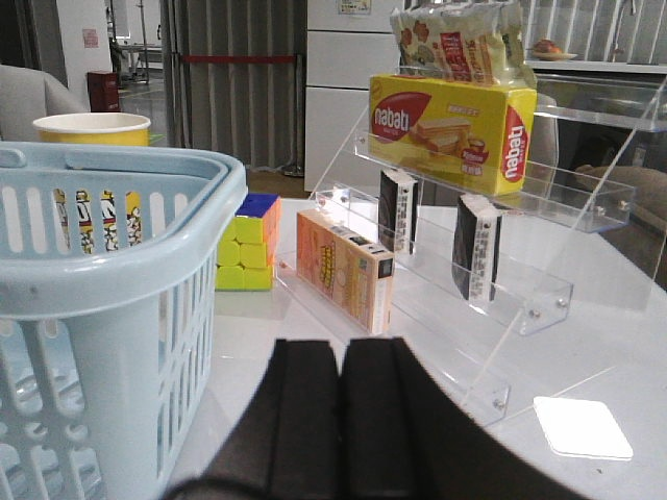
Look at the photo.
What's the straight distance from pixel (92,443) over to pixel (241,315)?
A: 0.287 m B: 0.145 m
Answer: A
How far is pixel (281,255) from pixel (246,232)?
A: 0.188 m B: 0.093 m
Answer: B
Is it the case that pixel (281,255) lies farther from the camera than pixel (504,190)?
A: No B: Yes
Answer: B
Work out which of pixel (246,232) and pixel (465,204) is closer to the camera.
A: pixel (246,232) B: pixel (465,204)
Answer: B
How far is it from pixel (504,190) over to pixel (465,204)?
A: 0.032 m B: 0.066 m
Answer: B
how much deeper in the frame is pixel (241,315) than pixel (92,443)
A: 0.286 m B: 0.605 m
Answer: A
